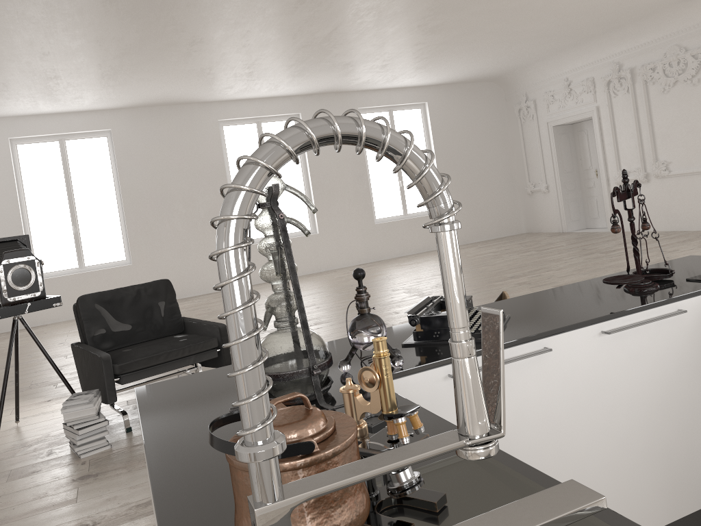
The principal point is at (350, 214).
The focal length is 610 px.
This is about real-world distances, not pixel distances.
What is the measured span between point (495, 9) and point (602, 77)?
4510 mm

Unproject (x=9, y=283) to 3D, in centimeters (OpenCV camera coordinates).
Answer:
(-248, 50, 440)

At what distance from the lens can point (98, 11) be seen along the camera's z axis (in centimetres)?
649

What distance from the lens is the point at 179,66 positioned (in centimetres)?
922

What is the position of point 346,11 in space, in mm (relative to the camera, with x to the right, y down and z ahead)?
(-48, -2600, 7771)

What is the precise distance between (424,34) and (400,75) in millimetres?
3006

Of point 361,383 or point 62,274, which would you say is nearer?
point 361,383

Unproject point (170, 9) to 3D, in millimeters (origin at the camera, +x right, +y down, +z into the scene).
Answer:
(-2004, -2288, 6748)

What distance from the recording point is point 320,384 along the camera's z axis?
1636 millimetres

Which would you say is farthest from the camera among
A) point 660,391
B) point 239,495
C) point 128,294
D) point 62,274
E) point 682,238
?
point 62,274

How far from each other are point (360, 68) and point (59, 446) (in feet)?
28.0

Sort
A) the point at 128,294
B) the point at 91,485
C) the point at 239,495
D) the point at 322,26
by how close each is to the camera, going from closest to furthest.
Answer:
the point at 239,495
the point at 91,485
the point at 128,294
the point at 322,26

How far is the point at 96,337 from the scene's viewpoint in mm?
4892

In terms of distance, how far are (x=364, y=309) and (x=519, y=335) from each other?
543 millimetres

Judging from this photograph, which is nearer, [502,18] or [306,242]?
[502,18]

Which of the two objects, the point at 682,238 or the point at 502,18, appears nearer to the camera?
the point at 502,18

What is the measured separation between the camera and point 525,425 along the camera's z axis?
1.94m

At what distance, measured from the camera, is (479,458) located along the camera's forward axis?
43cm

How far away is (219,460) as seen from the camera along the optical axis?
1.32 m

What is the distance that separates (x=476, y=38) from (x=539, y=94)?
427 centimetres

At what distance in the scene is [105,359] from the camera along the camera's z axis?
424 cm

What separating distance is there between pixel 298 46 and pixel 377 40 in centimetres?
125

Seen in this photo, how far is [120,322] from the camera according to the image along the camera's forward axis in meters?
5.02
